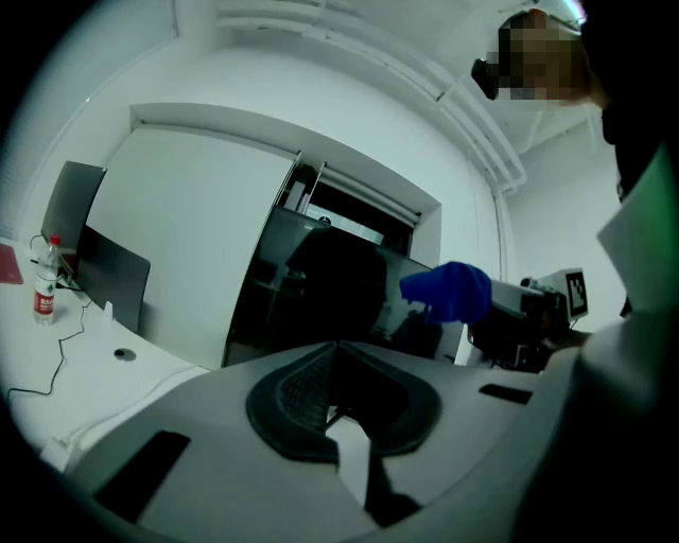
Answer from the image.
* **closer to viewer the spot at <469, 171> vs the spot at <289, 203>:** the spot at <289, 203>
* **distance from the spot at <469, 171> to the spot at <286, 177>:** 171.8 centimeters
* **depth to the spot at <190, 247>:** 52.3 centimeters
* **camera-to-spot at <475, 202> distance:** 110.1 centimeters
* **the spot at <277, 249>/the spot at <286, 177> farther from lens:** the spot at <286, 177>
* **the spot at <212, 322> camera distance:** 53.2 centimeters
* **Euclidean the spot at <212, 322>–the spot at <475, 202>:** 199.3 centimeters
